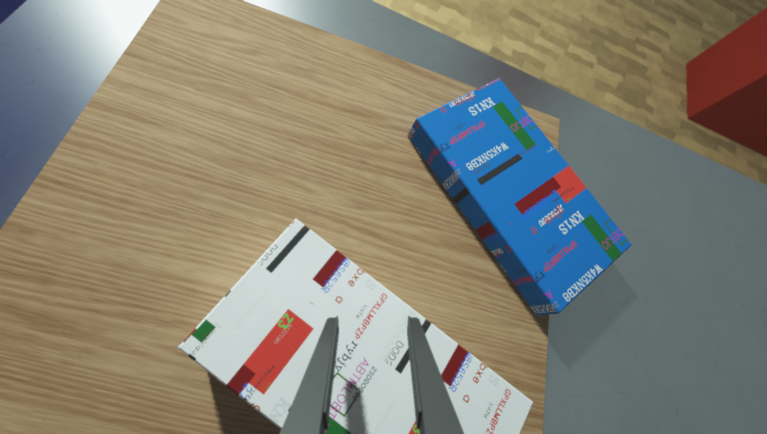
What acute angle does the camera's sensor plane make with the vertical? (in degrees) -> 67
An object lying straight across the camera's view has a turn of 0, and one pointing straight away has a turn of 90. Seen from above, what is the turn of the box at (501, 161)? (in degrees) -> 55
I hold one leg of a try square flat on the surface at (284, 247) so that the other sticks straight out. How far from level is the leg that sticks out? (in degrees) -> 90
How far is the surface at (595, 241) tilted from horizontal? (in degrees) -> 0
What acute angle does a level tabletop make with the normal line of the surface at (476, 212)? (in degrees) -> 0
